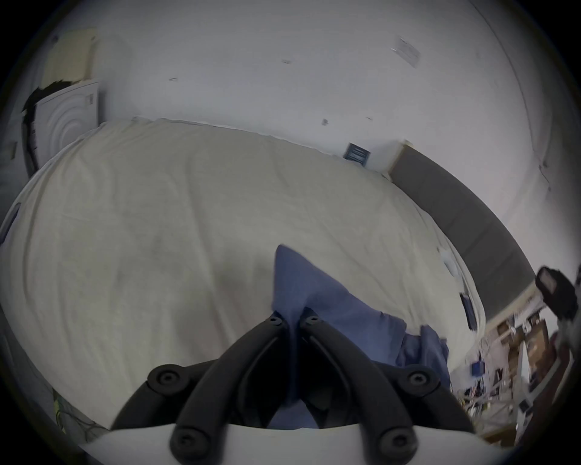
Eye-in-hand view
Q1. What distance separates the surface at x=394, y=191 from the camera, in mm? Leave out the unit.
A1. 850

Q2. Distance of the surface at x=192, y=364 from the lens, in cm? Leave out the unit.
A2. 13.2

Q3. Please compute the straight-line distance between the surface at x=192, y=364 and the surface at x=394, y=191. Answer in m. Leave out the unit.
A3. 1.070

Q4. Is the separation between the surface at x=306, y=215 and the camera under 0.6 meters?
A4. yes

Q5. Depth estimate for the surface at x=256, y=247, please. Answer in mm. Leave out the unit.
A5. 278

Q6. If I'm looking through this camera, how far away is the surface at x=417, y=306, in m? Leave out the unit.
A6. 0.311

